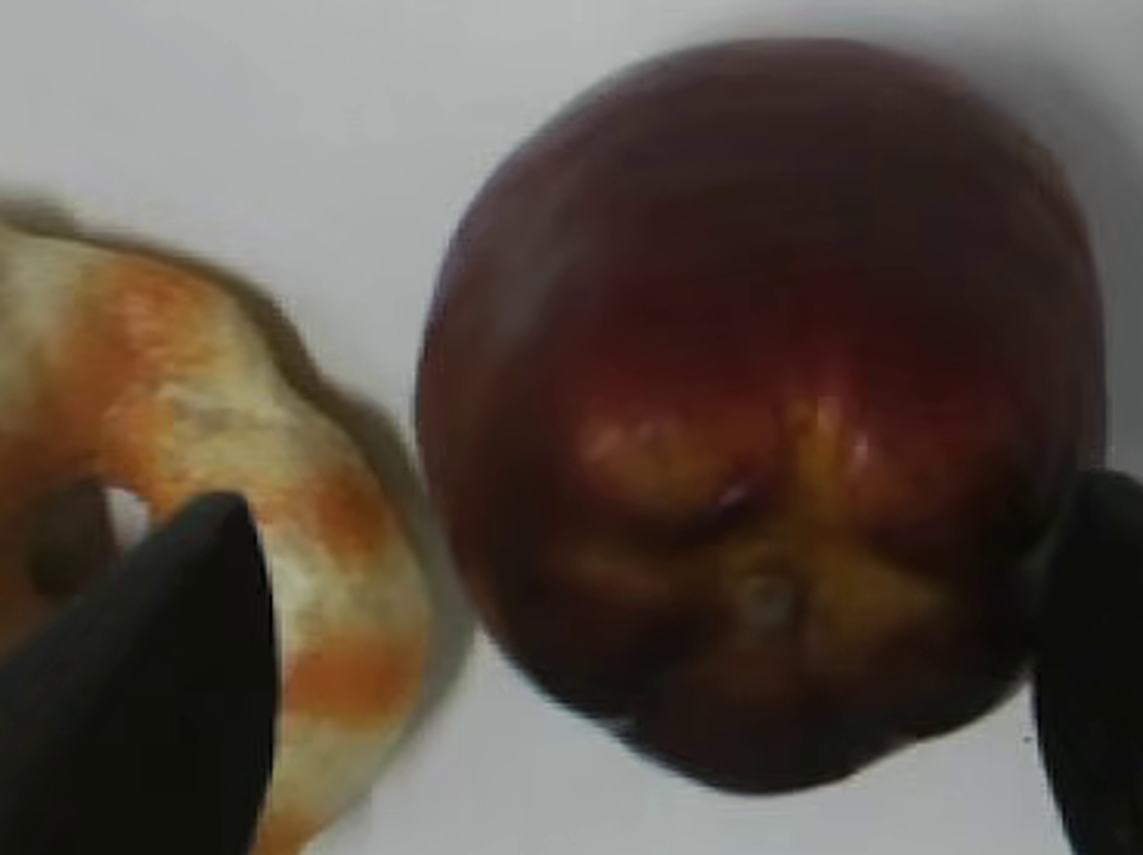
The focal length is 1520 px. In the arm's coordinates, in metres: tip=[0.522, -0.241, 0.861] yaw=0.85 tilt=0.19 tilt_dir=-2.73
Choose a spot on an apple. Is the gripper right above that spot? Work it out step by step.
Apple: pixel (763, 407)
Where the gripper would land: (666, 590)
Gap right in the image: about 0.007 m
Gap up in the image: about 0.016 m
Image right, in the arm's axes = (cos(yaw), sin(yaw)) = (cos(0.85), sin(0.85)) = (0.660, 0.751)
Image up, in the arm's axes = (-sin(yaw), cos(yaw)) = (-0.751, 0.660)
Move = gap right * image right + gap up * image up = 0.007 * (0.660, 0.751) + 0.016 * (-0.751, 0.660) = (-0.007, 0.016) m
Target = tip + move = (0.522, -0.241) + (-0.007, 0.016) = (0.515, -0.225) m
Distance to move = sqrt((-0.007)^2 + 0.016^2) = 0.017 m
Lined up (within 0.02 m)? 0.017 < 0.02, so yes
